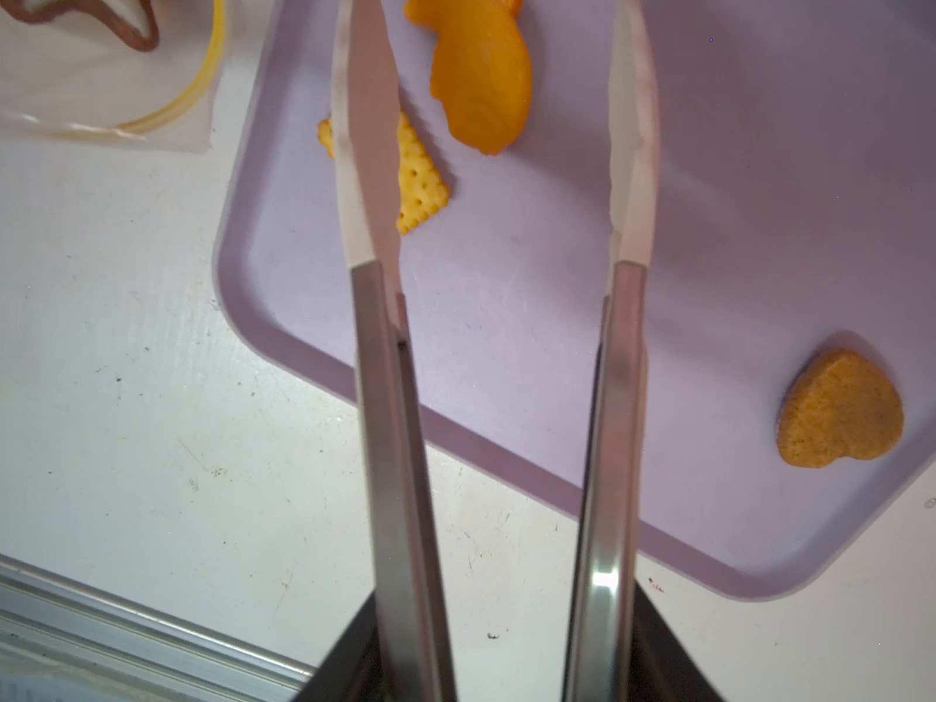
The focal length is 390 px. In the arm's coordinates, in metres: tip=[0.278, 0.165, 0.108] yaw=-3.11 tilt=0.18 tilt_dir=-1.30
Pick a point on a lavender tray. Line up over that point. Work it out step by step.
Lavender tray: at (874, 206)
Going straight down, the gripper lands at: (523, 400)
Error right in the picture: about 0.139 m
Error up in the picture: about 0.085 m
Picture right, in the arm's axes = (cos(yaw), sin(yaw)) = (cos(-3.11), sin(-3.11)) = (-1.000, -0.032)
Picture up, in the arm's axes = (-sin(yaw), cos(yaw)) = (0.032, -1.000)
Move = error right * picture right + error up * picture up = 0.139 * (-1.000, -0.032) + 0.085 * (0.032, -1.000) = (-0.136, -0.089) m
Target = tip + move = (0.278, 0.165) + (-0.136, -0.089) = (0.142, 0.076) m
Distance to move = sqrt((-0.136)^2 + (-0.089)^2) = 0.163 m
Lined up already (within 0.02 m)? 0.163 >= 0.02, so no
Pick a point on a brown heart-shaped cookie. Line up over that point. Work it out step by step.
Brown heart-shaped cookie: at (842, 408)
Going straight down, the gripper lands at: (523, 400)
Error right in the picture: about 0.139 m
Error up in the picture: about 0.006 m (as if seen from straight overhead; perspective puts the point's pixel below the landing spot)
Picture right, in the arm's axes = (cos(yaw), sin(yaw)) = (cos(-3.11), sin(-3.11)) = (-1.000, -0.032)
Picture up, in the arm's axes = (-sin(yaw), cos(yaw)) = (0.032, -1.000)
Move = error right * picture right + error up * picture up = 0.139 * (-1.000, -0.032) + 0.006 * (0.032, -1.000) = (-0.139, -0.010) m
Target = tip + move = (0.278, 0.165) + (-0.139, -0.010) = (0.139, 0.155) m
Distance to move = sqrt((-0.139)^2 + (-0.010)^2) = 0.139 m
Lined up already (within 0.02 m)? 0.139 >= 0.02, so no
